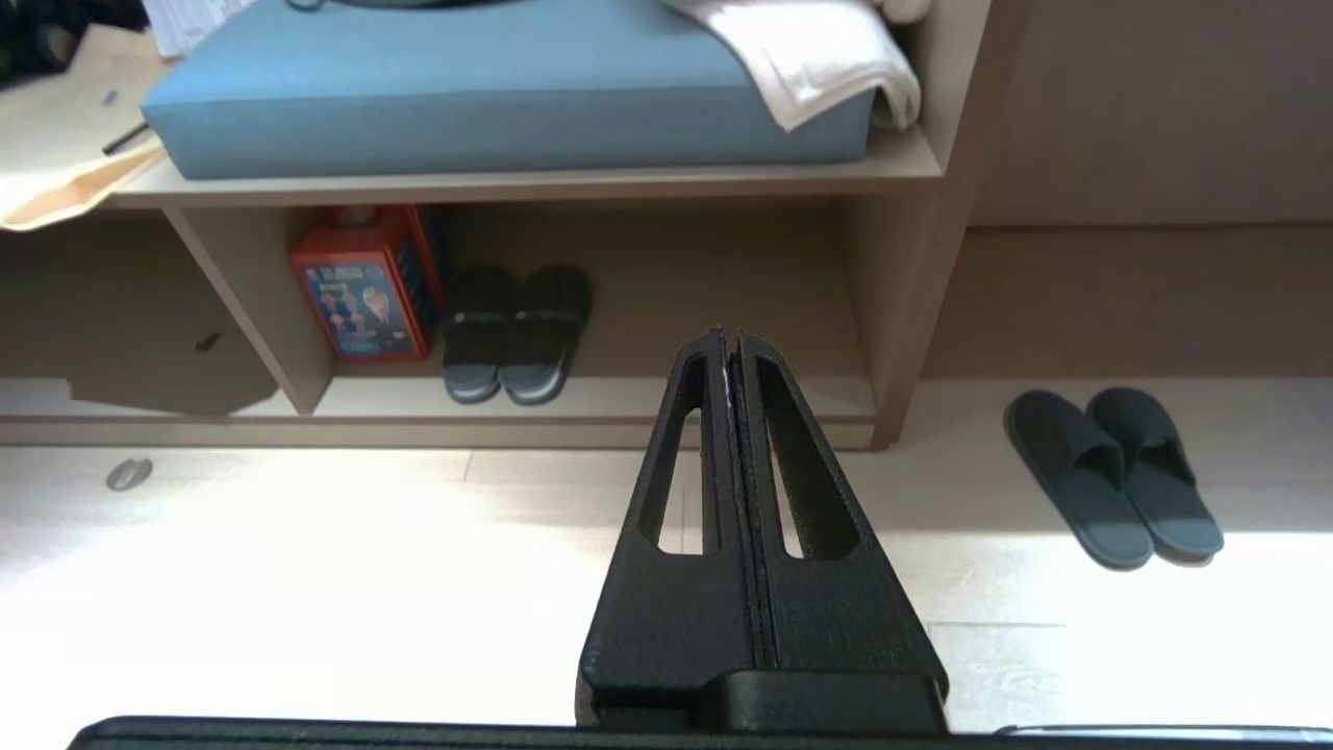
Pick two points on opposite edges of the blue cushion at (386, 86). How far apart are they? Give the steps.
Actual size ~ 58.3 cm
Edges: (152, 90), (749, 80)
Apparent size = sqrt((749 - 152)**2 + (90 - 80)**2) = 597 px
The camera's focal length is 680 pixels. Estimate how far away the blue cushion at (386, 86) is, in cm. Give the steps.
Depth = focal length * actual size / apparent size = 680 * 58.3 / 597 = 66.4 cm
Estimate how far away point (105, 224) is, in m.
1.27
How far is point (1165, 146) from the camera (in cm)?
114.1
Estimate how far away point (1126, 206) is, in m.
1.23
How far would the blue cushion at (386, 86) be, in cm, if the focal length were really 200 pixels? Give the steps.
Depth = focal length * actual size / apparent size = 200 * 58.3 / 597 = 19.5 cm
